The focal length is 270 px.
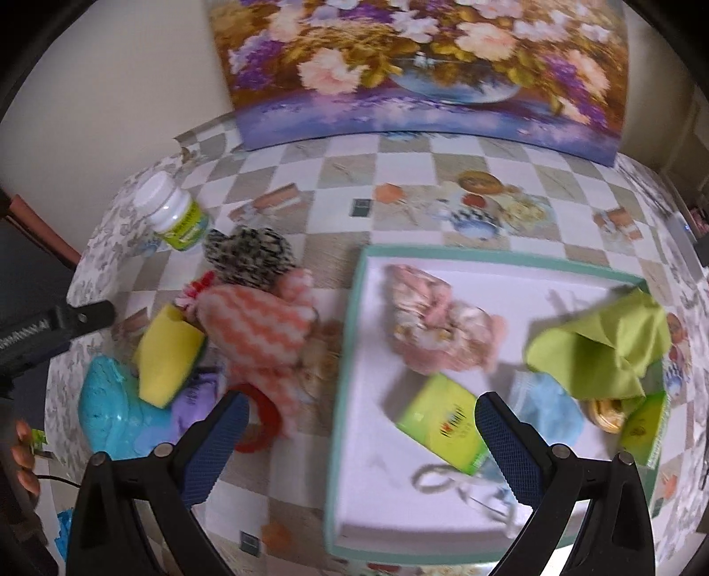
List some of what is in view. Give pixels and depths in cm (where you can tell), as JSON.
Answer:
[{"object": "blue cloth", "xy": [550, 412], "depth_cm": 14.7}, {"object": "purple pouch", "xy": [195, 403], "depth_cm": 18.9}, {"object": "pink floral scrunchie", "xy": [439, 328], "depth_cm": 17.9}, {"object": "green packet", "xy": [448, 426], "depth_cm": 15.7}, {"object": "red ring", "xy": [259, 421]}, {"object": "green cloth", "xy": [607, 346]}]

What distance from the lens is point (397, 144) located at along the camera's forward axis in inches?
11.70

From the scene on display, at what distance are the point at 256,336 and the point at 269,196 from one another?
0.201m

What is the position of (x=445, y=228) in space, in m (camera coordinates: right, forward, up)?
(0.082, 0.241, 0.080)

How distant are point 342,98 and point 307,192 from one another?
0.488ft

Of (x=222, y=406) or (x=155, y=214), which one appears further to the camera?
(x=155, y=214)

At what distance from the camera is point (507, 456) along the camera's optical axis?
0.240 feet

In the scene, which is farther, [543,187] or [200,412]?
[543,187]

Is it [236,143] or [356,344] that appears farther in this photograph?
[236,143]

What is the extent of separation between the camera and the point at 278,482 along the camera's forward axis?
0.183 meters

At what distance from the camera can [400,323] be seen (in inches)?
7.39

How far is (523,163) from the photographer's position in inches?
10.23

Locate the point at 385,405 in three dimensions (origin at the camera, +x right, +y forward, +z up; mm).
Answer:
(20, 192, -68)

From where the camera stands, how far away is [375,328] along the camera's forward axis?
0.214 meters

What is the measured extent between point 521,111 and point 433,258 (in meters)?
0.276

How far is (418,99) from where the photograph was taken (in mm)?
264

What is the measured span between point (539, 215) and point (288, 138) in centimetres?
34.6

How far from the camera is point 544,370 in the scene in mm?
177
